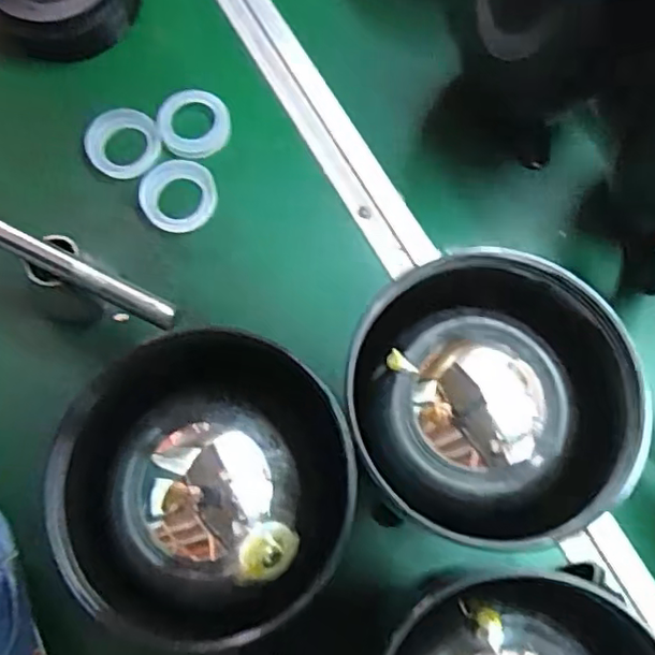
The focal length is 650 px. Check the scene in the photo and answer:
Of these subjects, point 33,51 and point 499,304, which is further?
point 33,51

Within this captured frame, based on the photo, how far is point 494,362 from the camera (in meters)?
0.318

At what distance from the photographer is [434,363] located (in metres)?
0.318

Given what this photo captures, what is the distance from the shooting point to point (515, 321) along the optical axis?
12.54 inches

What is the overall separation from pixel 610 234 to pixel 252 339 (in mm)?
344

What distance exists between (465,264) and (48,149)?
832 millimetres

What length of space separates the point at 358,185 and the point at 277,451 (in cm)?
28.1

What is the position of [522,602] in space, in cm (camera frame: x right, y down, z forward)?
(8.5, 12.0, 28.9)

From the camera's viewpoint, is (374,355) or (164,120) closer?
(374,355)

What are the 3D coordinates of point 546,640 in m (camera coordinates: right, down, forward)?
(0.094, 0.134, 0.286)

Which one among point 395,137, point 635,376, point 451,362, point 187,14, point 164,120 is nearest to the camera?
point 635,376

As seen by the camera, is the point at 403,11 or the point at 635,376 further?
the point at 403,11

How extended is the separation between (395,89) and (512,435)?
35.2cm

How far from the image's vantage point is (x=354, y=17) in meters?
0.564

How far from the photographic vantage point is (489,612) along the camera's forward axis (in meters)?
0.278

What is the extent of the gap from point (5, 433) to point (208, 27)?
1.741 ft

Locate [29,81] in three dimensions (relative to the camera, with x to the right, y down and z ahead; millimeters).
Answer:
(-427, -354, 912)

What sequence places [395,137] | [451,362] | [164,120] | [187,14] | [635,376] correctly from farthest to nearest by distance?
[187,14] → [395,137] → [164,120] → [451,362] → [635,376]

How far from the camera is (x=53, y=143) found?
0.944 meters

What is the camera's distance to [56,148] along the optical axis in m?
0.950

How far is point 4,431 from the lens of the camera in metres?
0.480

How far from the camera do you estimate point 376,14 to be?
1.830 feet

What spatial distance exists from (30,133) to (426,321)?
2.738 ft
